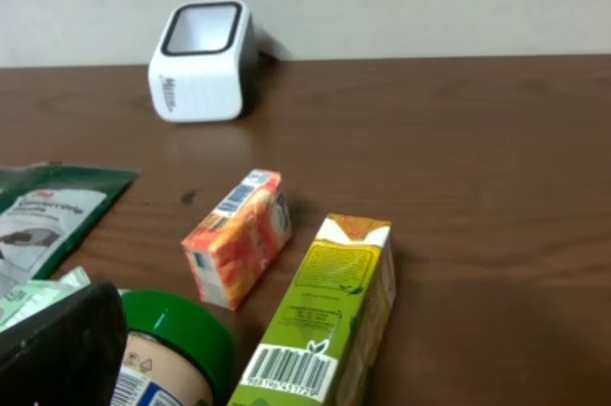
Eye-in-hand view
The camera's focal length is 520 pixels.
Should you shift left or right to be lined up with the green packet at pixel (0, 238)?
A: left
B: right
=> A
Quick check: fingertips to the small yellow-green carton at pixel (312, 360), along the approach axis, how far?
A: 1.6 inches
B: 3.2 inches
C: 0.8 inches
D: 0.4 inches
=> B
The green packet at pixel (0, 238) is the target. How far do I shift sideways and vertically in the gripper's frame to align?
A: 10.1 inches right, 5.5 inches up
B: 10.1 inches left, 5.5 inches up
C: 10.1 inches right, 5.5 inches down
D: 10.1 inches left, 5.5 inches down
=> D
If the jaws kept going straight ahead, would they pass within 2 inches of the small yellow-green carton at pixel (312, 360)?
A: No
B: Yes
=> A
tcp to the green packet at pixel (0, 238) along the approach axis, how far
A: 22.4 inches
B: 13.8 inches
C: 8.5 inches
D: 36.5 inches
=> C
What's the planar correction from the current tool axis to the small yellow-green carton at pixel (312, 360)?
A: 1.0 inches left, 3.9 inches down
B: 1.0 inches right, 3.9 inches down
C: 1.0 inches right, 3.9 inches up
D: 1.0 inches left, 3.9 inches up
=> A
